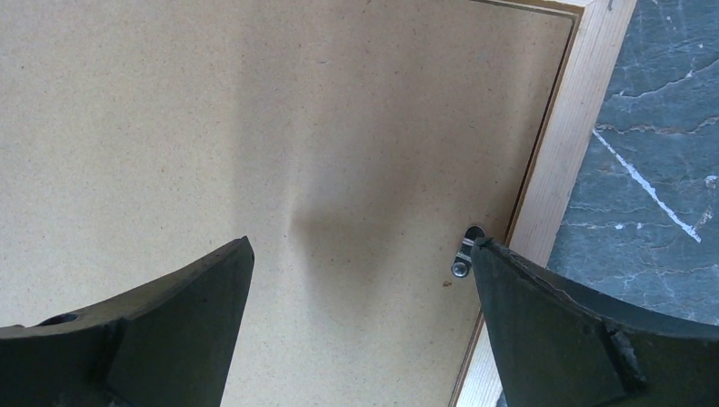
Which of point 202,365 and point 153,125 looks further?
point 153,125

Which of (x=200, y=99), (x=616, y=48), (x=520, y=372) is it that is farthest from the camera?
(x=200, y=99)

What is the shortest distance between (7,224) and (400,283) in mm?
220

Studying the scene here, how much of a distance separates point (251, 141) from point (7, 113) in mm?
143

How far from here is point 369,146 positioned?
16.3 cm

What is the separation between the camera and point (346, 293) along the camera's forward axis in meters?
0.174

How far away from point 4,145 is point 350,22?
19.9 centimetres

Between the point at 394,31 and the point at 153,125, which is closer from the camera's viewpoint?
the point at 394,31

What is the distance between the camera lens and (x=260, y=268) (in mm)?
182

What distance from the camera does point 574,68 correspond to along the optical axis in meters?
0.132

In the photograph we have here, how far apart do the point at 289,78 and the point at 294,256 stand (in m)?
0.078

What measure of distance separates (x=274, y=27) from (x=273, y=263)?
4.07 inches

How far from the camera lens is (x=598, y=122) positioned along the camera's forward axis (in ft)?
0.493

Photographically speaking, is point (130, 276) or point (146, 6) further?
point (130, 276)

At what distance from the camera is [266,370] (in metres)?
0.189

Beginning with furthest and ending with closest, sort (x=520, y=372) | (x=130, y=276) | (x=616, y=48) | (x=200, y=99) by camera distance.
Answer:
(x=130, y=276) → (x=200, y=99) → (x=616, y=48) → (x=520, y=372)

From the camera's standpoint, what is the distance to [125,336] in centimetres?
7.2

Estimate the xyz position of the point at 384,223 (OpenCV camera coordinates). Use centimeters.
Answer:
(1.0, 0.9, 16.6)

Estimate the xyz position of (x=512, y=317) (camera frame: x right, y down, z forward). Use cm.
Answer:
(4.3, 3.2, 11.0)

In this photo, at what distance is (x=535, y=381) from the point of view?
0.096 m

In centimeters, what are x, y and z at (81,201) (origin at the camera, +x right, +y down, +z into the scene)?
(-14.4, -0.1, 20.4)

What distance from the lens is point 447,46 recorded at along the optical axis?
0.496 ft

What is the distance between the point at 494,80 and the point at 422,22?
3.6 cm
